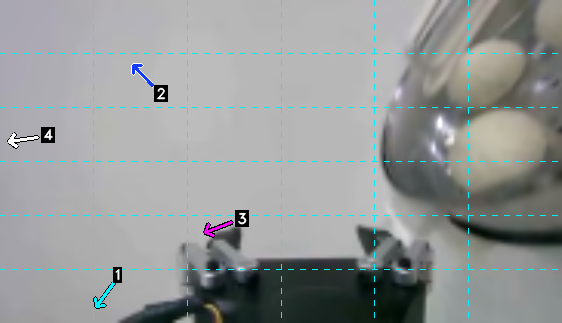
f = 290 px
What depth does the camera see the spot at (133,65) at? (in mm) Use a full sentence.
The spot at (133,65) sits 563 mm from the camera.
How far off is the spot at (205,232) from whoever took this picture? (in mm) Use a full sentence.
From where the picture was taken, the spot at (205,232) is about 649 mm away.
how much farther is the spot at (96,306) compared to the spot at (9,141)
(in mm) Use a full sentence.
Along the optical axis, the spot at (96,306) lies beyond the spot at (9,141) by 99 mm.
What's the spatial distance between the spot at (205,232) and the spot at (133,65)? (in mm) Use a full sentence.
The distance separating the spot at (205,232) and the spot at (133,65) is roughly 377 mm.
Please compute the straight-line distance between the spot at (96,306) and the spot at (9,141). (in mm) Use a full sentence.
In the real scene, the spot at (96,306) and the spot at (9,141) are separated by 421 mm, point to point.
